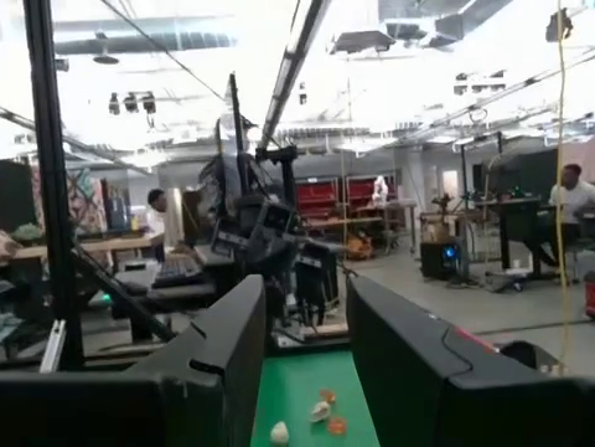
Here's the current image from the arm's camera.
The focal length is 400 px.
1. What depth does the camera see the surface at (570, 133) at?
Roughly 418.7 centimeters.
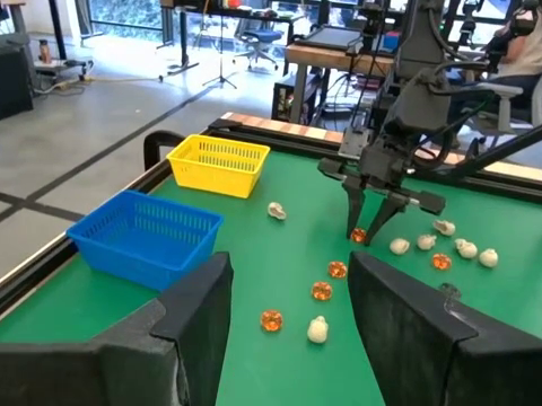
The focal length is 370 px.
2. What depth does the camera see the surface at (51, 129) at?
Roughly 260.3 centimeters.
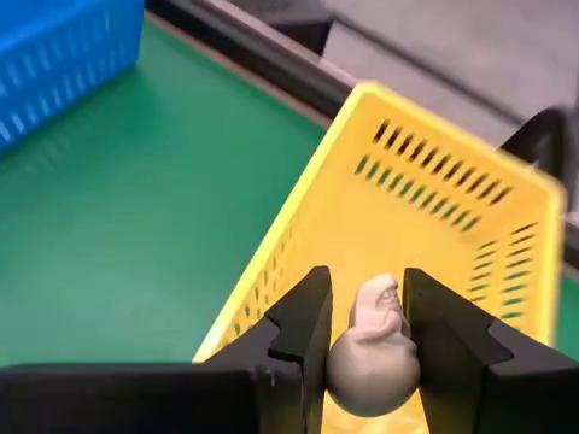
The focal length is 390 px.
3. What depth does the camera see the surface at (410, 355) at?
Roughly 8.3 centimeters.
